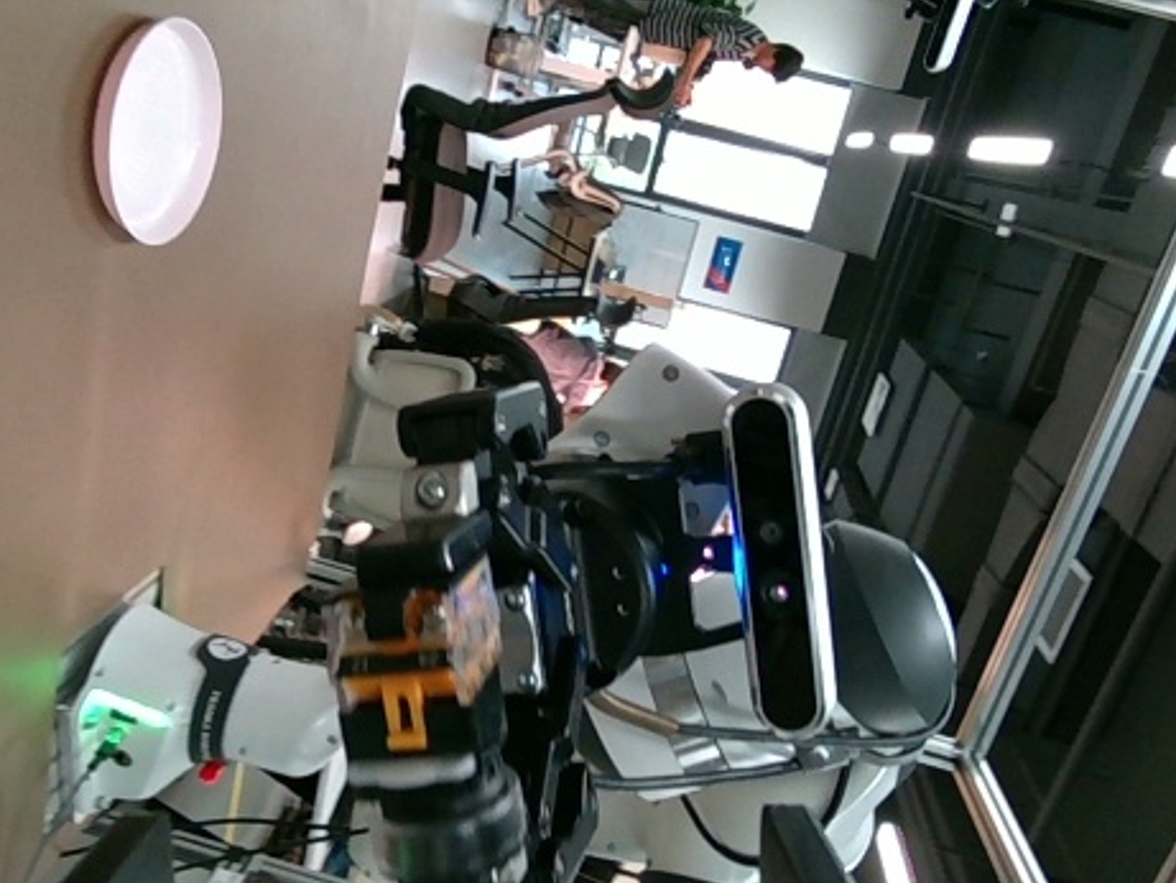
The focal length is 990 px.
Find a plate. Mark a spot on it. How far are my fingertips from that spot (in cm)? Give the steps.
Where the fingertips would meet: at (473, 826), depth ≈ 16.4 cm
Plate: at (156, 133), depth ≈ 82.3 cm
Forward = object depth − fingertip depth = 82.3 − 16.4 = 65.9 cm
Right of the fingertips ≈ -30.7 cm
Down from the fingertips ≈ -32.9 cm
Distance = √(forward² + right² + down²) = √(65.9² + (-30.7)² + (-32.9)²) = 79.8 cm
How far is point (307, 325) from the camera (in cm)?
138.0
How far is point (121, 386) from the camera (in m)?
0.901
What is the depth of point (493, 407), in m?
0.250
